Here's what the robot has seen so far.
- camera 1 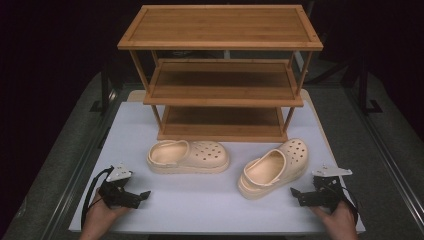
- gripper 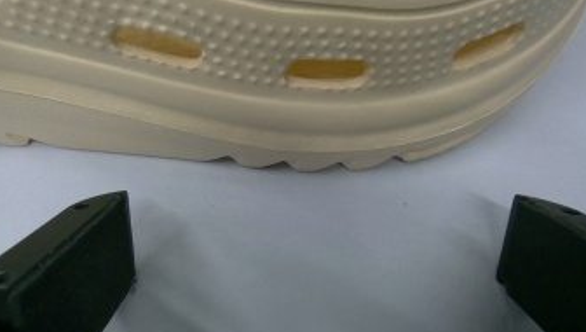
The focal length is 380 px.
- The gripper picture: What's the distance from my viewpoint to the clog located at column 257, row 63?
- About 3.4 in.
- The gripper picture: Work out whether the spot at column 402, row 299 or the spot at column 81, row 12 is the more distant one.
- The spot at column 402, row 299.
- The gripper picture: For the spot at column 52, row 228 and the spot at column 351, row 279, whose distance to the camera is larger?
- The spot at column 351, row 279.
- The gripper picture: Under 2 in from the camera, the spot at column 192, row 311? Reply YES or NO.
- NO.
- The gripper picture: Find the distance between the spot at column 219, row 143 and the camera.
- About 4.4 in.
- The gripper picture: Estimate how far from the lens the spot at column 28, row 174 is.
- About 4.6 in.
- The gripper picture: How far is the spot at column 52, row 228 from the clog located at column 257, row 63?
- About 2.1 in.
